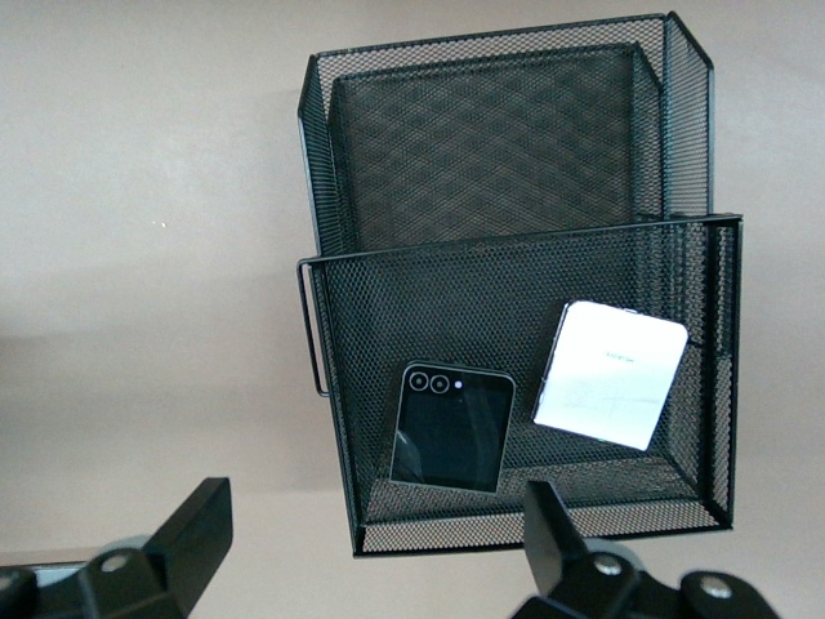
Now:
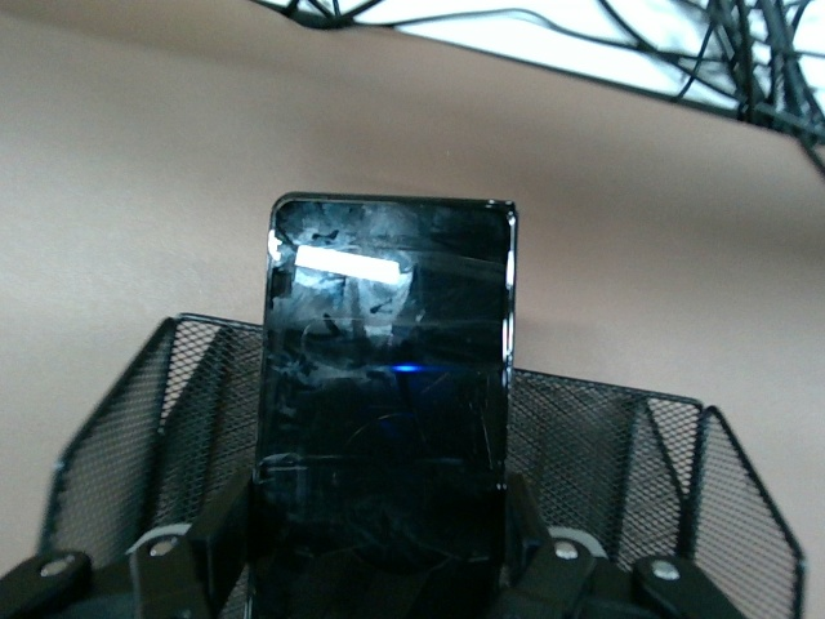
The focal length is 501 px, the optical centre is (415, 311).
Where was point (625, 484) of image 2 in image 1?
[635, 114]
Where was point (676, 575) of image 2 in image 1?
on the gripper
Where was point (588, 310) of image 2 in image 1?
out of view
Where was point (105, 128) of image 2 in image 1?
out of view
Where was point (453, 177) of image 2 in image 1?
out of view
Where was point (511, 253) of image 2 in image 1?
out of view
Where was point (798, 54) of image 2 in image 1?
out of view
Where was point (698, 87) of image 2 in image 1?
out of view
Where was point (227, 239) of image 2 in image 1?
[318, 19]
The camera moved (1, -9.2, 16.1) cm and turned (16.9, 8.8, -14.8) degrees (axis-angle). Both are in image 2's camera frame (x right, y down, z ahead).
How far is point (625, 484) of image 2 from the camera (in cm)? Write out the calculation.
Match in image 1: (635, 114)
Lens distortion: small
Corrected for the turn = (635, 114) rotated by (-16.9, -8.8, 14.8) degrees = (560, 321)
Parallax in y = 321 - 484 = -163 px
Pixels from centre = 321 - 311 = 10 px
Depth = (focal length * move down - pixels from centre * move ahead) / parallax = (501 * (-9.2) - 10 * 16.1) / (-163) = (-4609.2 - 161) / (-163) = -4770.2 / (-163) = 29.3 cm
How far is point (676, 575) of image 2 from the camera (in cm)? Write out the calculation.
Match in image 1: it moves with the camera, so can't triangulate
Depth ~ 9.9 cm
